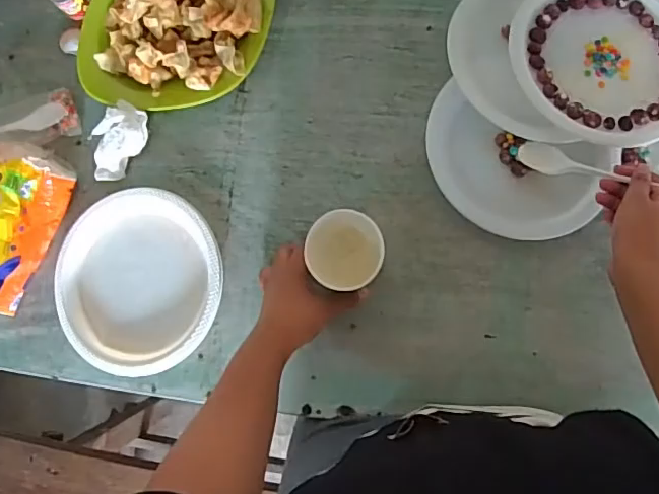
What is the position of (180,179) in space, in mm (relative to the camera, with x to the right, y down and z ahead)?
(-171, -80, 706)

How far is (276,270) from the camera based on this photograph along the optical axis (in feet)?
2.024

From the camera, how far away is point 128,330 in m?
0.681

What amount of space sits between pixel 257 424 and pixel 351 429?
7.11 inches

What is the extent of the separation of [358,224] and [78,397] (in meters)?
1.221

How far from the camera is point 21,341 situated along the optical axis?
2.332 feet

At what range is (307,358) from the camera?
662 millimetres

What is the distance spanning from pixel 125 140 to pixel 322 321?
316mm

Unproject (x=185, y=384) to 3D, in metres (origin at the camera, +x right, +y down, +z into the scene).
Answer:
(-0.162, 0.151, 0.675)

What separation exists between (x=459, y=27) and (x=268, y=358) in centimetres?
41.0

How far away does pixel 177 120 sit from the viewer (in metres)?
0.720

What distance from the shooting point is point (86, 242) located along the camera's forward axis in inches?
27.48

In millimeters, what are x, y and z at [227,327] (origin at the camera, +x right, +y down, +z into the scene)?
(-111, 87, 674)

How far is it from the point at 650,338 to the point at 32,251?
0.663m

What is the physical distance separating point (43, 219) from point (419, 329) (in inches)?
18.02

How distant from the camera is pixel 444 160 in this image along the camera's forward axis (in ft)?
2.159

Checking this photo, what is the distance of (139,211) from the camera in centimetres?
70.2

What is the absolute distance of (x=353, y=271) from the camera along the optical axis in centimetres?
58.4
